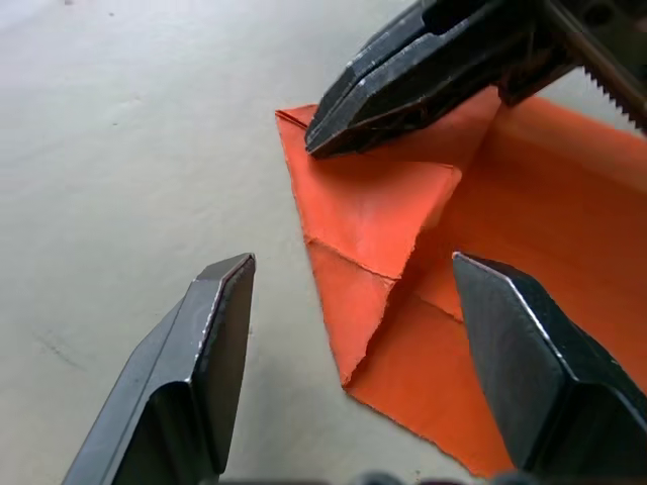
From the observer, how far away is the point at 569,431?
2.39 inches

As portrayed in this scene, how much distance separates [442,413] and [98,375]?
8.7cm

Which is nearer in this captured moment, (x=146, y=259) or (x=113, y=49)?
(x=146, y=259)

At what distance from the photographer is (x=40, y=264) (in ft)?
0.383

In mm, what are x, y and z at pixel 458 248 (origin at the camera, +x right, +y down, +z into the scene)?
(38, 2, 111)

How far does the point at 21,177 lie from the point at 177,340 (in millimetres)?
110

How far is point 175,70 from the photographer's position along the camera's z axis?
16.0 cm

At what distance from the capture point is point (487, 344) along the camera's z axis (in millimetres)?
80

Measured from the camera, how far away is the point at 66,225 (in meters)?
0.124

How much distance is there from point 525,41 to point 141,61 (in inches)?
5.59

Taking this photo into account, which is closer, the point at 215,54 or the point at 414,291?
the point at 414,291

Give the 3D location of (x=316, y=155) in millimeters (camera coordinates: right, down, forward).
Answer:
(-2, -30, 138)

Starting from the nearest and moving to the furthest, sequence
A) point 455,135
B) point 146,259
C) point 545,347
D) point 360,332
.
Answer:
1. point 545,347
2. point 360,332
3. point 146,259
4. point 455,135

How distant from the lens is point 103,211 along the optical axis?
0.417ft

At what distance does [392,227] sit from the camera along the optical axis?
0.117 m

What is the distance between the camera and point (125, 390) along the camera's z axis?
0.187ft

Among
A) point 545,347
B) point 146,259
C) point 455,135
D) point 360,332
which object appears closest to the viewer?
point 545,347

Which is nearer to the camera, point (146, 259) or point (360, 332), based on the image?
point (360, 332)

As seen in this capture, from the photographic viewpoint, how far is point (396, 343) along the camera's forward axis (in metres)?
0.100

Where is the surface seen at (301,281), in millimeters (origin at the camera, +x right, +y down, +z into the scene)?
(-6, 12, 118)

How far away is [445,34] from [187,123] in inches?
3.66

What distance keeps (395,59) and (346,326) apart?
0.256 ft

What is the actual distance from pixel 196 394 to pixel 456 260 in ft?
0.216
